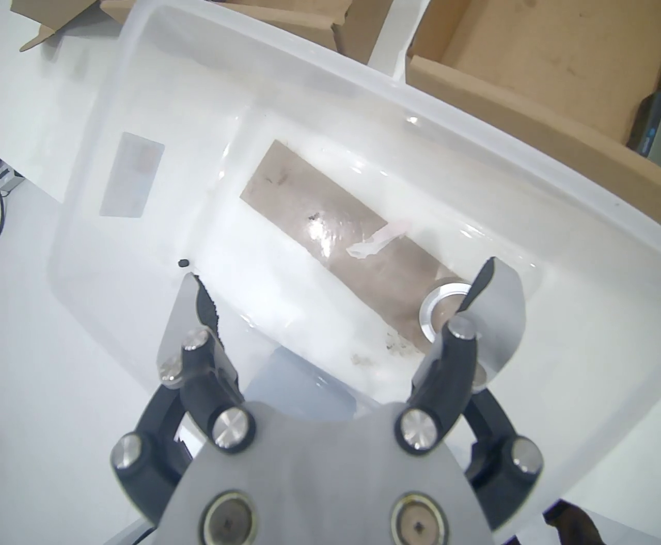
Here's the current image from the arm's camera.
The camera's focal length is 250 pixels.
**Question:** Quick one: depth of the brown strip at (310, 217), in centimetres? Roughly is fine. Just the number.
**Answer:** 20

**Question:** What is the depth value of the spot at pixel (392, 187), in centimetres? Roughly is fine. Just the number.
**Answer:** 18

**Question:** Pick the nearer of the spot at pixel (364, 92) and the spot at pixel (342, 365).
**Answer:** spot at pixel (364, 92)

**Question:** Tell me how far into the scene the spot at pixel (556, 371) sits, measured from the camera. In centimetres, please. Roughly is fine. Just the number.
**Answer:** 16

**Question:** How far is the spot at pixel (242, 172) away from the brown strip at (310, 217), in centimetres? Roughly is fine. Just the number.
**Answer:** 8

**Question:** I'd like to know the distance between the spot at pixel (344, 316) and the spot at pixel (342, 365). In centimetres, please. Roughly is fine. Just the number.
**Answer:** 4

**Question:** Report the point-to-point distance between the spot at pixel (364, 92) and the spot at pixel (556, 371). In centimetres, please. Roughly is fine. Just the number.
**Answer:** 22

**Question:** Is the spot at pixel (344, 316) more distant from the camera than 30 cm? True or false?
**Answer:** False

